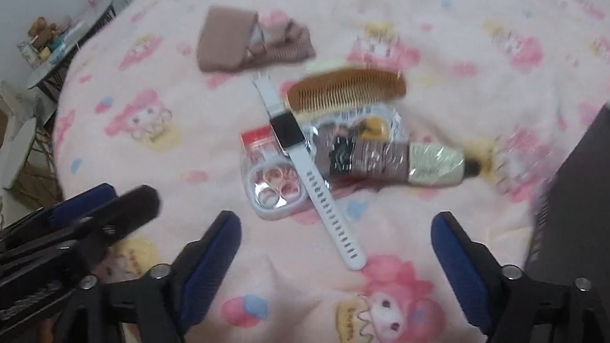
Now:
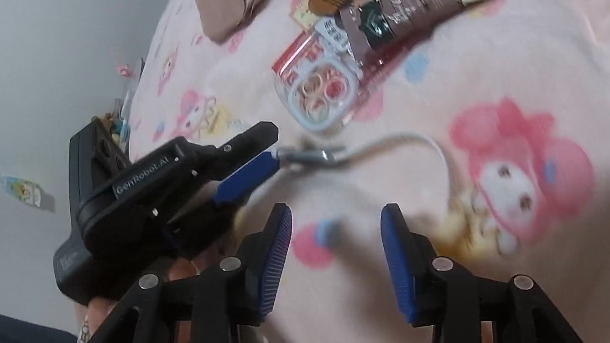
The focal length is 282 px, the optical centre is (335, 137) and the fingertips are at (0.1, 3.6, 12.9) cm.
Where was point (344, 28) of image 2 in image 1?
[317, 145]
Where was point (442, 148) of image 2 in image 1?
[352, 270]
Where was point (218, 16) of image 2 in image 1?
[217, 48]
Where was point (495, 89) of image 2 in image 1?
[405, 252]
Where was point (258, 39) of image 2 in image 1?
[240, 96]
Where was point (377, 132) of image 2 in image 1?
[308, 236]
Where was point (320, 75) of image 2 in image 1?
[281, 170]
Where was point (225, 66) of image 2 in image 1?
[197, 96]
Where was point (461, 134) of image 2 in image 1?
[370, 267]
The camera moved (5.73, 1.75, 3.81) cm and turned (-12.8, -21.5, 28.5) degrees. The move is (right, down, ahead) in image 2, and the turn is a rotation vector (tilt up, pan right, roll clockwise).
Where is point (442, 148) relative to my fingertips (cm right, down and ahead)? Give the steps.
Same point in image 1: (352, 270)
Lens distortion: small
With the camera's turn undone = (352, 270) rotated by (12.8, 21.5, -28.5) degrees = (509, 161)
Parallax in x = 509 - 442 = 67 px
Pixels from centre = 509 - 335 = 174 px
Depth = (focal length * move right - pixels from centre * move ahead) / parallax = (282 * 5.73 - 174 * 3.81) / 67 = (1615.86 - 662.94) / 67 = 952.92 / 67 = 14.2 cm
Right of the camera ≈ 5.7 cm
Down from the camera ≈ 0.6 cm
Offset = (right, down, depth) - fingertips = (5.7, 0.6, 14.2) - (0.1, 3.6, 12.9) = (5.6, -3.0, 1.3) cm
Between the fingers? no
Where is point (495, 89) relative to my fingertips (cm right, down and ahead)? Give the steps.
Same point in image 1: (405, 252)
Lens distortion: too large to triangulate
Estimated depth ≈ 12.2 cm
Right of the camera ≈ 7.9 cm
Down from the camera ≈ -2.4 cm
Offset = (right, down, depth) - fingertips = (7.9, -2.4, 12.2) - (0.1, 3.6, 12.9) = (7.8, -6.0, -0.7) cm
Between the fingers? no
